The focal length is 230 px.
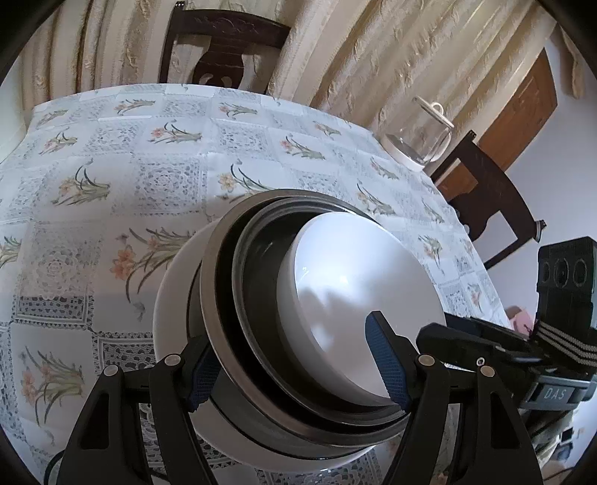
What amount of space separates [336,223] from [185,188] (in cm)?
16.9

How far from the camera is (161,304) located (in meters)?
0.112

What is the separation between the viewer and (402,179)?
46.6 cm

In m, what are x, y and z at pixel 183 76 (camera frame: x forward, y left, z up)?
(0.508, 0.377, 0.571)

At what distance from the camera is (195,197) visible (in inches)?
8.35

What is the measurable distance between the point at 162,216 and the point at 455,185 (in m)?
0.796

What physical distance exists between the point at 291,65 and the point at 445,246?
606 millimetres

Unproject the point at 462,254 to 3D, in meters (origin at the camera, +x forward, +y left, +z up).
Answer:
(0.405, -0.349, -0.004)

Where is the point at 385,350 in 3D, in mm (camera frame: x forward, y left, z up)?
(87, -37, -42)

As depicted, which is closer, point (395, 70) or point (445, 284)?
point (445, 284)

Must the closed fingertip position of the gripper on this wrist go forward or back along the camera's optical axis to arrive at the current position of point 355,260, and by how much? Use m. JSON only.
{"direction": "forward", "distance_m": 0.023}

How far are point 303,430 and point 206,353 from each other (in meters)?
0.049

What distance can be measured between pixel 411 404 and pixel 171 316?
123 millimetres

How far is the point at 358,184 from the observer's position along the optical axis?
1.172ft

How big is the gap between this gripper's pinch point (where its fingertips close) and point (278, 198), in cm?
7.0

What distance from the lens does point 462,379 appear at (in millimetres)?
61

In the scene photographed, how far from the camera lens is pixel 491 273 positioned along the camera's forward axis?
1.820ft

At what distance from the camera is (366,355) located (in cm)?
13.2

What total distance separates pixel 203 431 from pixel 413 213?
440mm

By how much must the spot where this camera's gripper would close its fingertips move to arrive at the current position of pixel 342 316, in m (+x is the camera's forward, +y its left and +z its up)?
(0.015, -0.029, -0.008)

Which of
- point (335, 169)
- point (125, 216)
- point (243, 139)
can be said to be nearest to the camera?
point (125, 216)

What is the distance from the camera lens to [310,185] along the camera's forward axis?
30.2cm

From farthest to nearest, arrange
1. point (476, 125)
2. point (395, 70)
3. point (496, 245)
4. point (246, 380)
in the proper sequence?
point (476, 125) → point (395, 70) → point (496, 245) → point (246, 380)

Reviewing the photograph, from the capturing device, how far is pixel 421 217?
39.9 cm

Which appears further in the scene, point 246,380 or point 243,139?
point 243,139

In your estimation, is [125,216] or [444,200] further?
[444,200]

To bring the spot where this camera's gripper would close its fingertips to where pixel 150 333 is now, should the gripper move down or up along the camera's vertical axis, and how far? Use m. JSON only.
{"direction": "down", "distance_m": 0.023}
